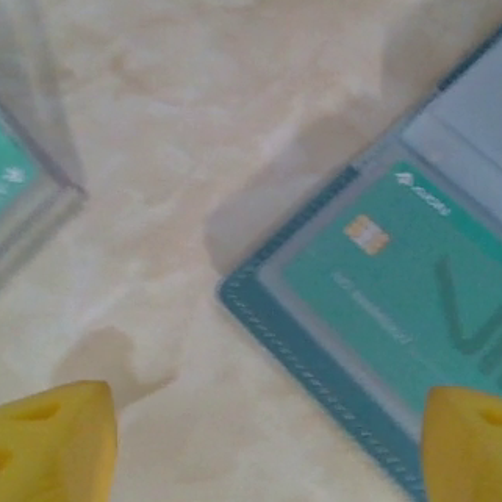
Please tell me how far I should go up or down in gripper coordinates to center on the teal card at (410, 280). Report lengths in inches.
The gripper should go 1.0 in down.
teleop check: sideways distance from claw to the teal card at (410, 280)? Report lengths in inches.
Probably 1.6 in right.
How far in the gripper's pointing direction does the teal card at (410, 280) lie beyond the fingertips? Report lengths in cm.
Close to 7.5 cm.
